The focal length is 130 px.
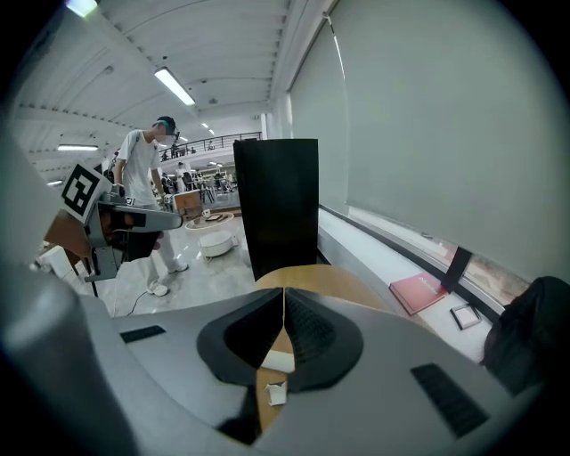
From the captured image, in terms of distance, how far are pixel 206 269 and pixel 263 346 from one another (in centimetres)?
156.2

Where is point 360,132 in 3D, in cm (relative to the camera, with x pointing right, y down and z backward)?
(49.5, -62.7, -73.5)

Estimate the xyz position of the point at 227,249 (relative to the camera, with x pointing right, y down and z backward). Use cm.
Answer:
(-73.5, 30.7, -158.1)

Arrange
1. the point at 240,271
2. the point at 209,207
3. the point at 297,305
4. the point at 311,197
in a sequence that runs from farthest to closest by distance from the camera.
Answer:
1. the point at 209,207
2. the point at 240,271
3. the point at 311,197
4. the point at 297,305

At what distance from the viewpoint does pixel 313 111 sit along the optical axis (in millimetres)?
1285

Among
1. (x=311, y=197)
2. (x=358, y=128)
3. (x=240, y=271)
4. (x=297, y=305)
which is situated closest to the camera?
(x=297, y=305)

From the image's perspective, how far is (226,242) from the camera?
1.559m

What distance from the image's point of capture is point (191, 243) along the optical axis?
1.916 metres

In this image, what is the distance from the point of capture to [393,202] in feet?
2.055

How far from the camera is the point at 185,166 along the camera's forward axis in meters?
4.245

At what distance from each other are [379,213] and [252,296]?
0.888 metres

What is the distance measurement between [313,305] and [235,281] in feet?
4.157

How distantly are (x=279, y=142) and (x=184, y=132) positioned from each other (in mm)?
5686

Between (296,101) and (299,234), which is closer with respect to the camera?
(299,234)

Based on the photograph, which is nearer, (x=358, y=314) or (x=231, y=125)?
(x=358, y=314)

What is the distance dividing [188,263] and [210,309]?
1833 millimetres

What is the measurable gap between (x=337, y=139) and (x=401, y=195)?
737 millimetres

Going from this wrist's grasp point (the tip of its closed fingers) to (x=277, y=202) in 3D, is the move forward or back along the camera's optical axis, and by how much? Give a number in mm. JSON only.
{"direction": "forward", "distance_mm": 532}

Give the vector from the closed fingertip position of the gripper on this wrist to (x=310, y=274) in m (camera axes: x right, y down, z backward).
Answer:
(0.113, 0.169, -0.471)

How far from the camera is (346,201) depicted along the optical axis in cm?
102.8

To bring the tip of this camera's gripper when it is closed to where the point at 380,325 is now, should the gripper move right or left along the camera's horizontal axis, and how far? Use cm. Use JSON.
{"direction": "right", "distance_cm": 5.4}

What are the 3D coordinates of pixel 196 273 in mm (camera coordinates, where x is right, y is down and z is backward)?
(-968, 523, -1240)

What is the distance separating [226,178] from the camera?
4.614m

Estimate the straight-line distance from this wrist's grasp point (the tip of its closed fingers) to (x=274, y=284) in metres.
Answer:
0.471

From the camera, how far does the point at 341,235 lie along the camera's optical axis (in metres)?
1.039

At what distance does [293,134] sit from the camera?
2.152 metres
